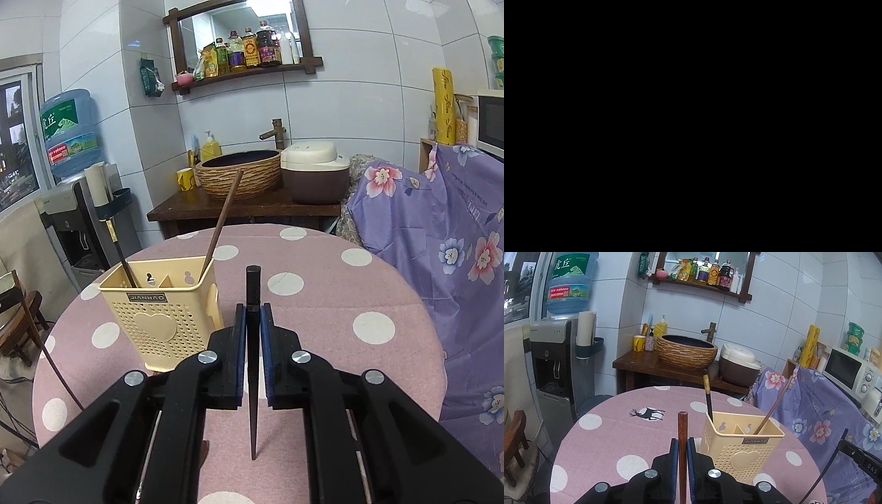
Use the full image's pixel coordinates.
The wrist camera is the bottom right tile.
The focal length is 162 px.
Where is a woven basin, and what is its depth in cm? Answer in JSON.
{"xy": [686, 351], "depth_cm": 81.5}
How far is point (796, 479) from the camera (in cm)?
34.3
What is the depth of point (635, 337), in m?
1.036
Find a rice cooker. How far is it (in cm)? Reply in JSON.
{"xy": [737, 367], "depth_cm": 77.9}
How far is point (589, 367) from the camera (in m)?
0.863
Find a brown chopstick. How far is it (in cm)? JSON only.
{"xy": [682, 477], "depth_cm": 12.3}
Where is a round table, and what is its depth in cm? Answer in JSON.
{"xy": [618, 435], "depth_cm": 39.0}
